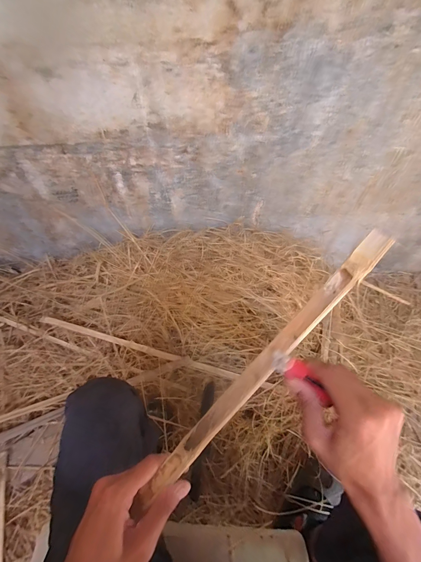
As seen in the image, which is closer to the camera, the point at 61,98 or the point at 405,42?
the point at 405,42

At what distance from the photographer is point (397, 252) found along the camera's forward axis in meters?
1.10

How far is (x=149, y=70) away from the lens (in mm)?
607

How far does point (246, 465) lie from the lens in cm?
75.8

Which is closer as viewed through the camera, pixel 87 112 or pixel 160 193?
pixel 87 112

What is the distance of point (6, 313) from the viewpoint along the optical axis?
0.98 m

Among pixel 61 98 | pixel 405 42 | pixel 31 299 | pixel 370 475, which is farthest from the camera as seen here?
pixel 31 299

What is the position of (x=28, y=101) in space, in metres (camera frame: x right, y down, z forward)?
(-0.414, -0.407, 0.656)

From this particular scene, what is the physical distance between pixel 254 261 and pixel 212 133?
0.37 metres

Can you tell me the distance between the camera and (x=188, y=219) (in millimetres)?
947

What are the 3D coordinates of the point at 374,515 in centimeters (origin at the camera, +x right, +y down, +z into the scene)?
(15.6, 22.4, 27.6)

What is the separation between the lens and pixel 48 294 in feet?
3.25

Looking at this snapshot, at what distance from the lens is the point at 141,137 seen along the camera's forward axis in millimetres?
729

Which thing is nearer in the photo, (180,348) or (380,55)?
(380,55)

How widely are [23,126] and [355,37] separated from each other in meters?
0.76

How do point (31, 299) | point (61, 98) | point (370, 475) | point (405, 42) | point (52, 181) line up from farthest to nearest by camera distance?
point (31, 299), point (52, 181), point (61, 98), point (405, 42), point (370, 475)

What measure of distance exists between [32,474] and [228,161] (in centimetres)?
98.6

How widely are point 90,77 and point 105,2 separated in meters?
0.13

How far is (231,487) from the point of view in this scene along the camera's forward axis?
0.74 metres

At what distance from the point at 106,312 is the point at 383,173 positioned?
36.72 inches

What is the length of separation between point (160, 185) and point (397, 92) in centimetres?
61.3

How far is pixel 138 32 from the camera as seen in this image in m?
0.55

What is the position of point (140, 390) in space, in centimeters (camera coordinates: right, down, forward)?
(-19.9, 31.2, 82.2)
